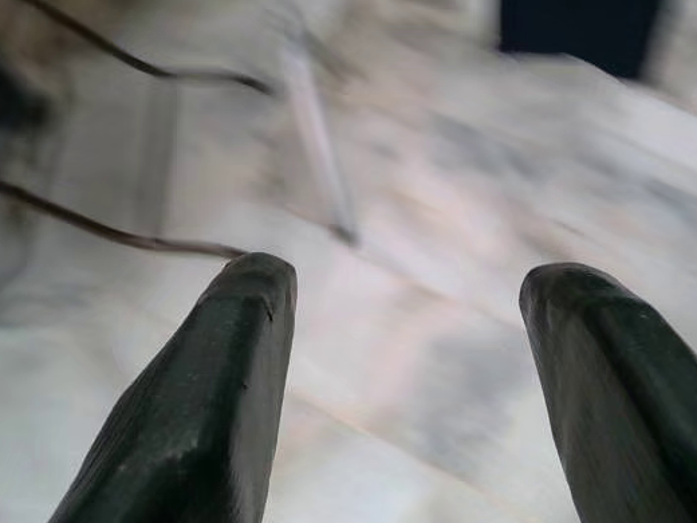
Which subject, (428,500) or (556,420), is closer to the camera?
(556,420)

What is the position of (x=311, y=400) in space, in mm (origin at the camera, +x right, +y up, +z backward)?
(-55, -213, -843)

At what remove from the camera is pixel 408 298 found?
88.0 centimetres

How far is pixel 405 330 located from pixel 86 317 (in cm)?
57.3

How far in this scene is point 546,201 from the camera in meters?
0.90

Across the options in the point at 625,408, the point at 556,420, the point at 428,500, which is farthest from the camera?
the point at 428,500

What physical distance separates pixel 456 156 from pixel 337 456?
0.56 meters

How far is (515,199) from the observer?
0.92 meters

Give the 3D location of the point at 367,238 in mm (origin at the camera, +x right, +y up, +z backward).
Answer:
(36, 41, -944)

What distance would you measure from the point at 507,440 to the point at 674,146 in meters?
0.59

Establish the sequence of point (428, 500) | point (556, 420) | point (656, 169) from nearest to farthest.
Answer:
point (556, 420), point (428, 500), point (656, 169)

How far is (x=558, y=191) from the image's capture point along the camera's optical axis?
2.981 feet

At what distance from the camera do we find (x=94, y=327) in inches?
38.27

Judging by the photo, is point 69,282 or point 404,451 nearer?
point 404,451

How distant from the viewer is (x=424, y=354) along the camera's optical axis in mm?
836

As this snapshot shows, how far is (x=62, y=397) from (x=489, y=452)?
69.5 centimetres

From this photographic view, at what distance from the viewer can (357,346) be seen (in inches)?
34.05

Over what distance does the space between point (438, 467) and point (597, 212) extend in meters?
0.48

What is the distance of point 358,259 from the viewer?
929mm

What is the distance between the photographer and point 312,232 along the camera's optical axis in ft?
3.19

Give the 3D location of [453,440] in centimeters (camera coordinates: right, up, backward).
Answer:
(15.2, -25.5, -77.3)

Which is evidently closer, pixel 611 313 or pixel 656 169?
pixel 611 313

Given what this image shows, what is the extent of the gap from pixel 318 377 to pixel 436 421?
19.4cm
